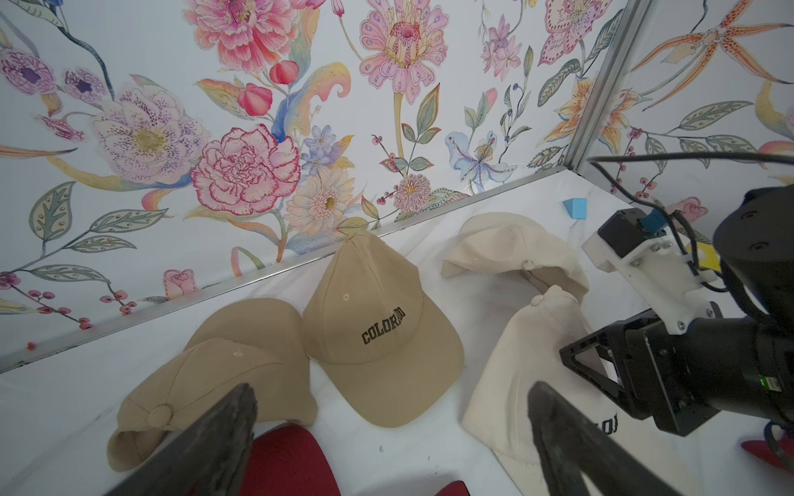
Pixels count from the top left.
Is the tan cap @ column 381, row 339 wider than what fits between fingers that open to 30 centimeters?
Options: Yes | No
No
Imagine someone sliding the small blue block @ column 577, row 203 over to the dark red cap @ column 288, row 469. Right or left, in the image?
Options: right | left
left
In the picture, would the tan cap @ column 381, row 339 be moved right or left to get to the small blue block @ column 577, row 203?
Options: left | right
right
